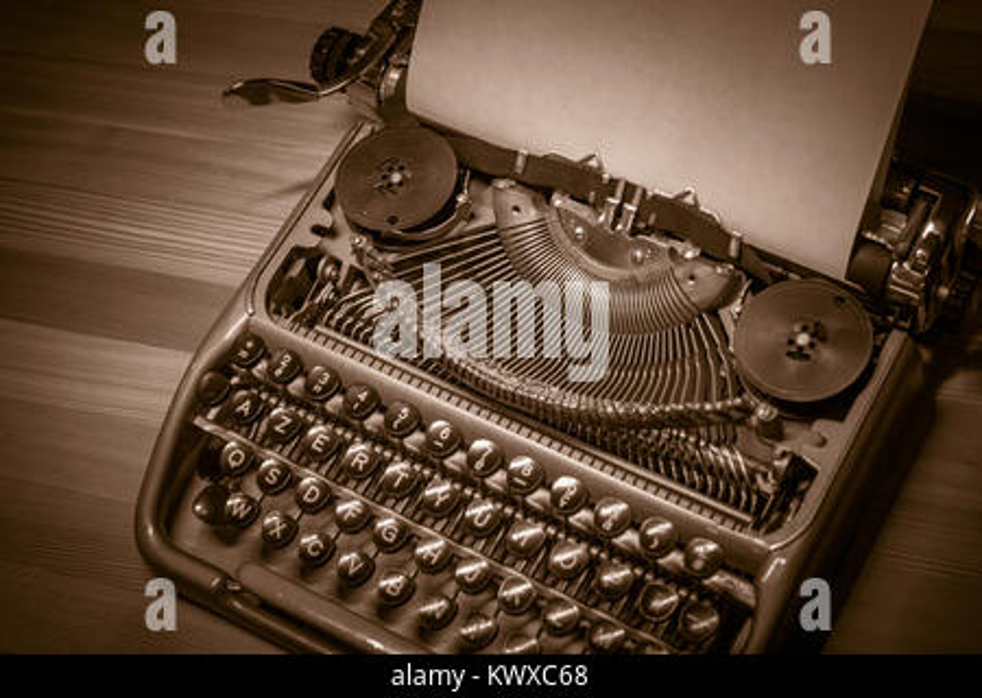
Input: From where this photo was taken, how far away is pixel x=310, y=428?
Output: 58.1 centimetres
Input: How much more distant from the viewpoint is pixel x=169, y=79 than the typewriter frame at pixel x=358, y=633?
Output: 18.5 centimetres
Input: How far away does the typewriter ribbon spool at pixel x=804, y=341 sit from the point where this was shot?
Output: 52.7 centimetres
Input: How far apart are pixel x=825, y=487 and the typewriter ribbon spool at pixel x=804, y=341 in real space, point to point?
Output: 5.8 centimetres
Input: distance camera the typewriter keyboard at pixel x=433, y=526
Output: 57.5 centimetres
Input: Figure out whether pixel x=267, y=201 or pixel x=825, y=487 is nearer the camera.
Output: pixel x=825, y=487
